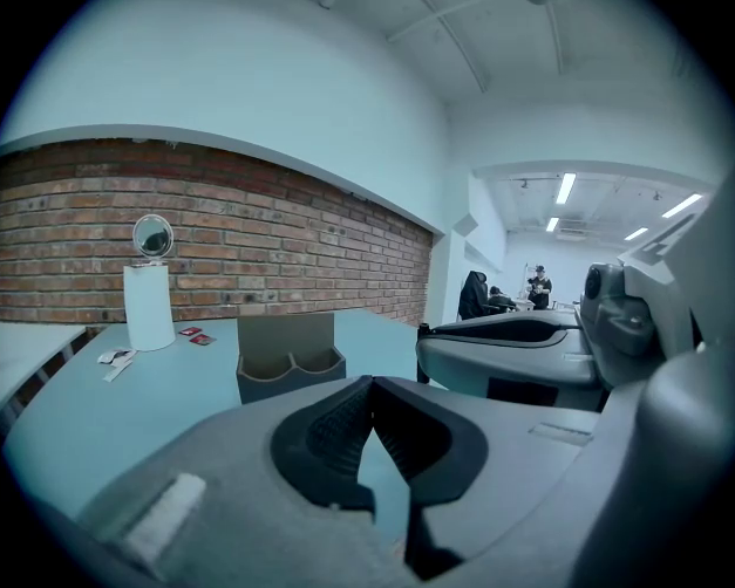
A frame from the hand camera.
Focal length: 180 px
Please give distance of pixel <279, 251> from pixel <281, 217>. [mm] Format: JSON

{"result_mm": 150}

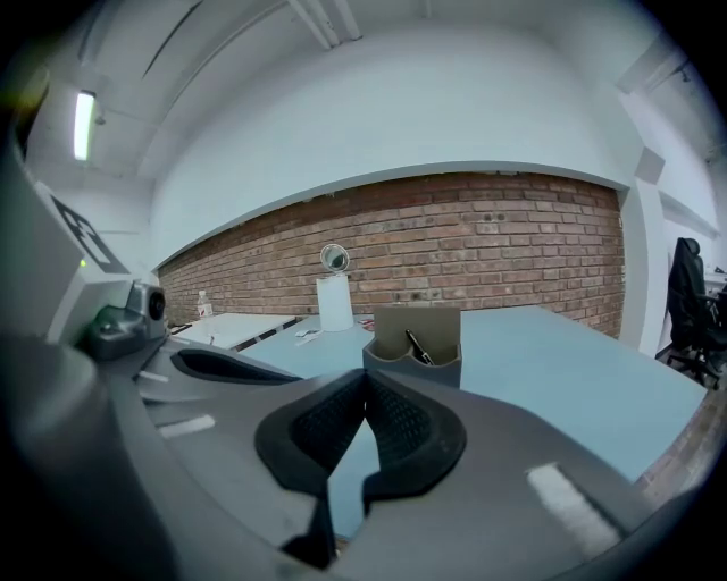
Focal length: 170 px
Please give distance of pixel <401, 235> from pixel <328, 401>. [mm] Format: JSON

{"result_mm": 803}

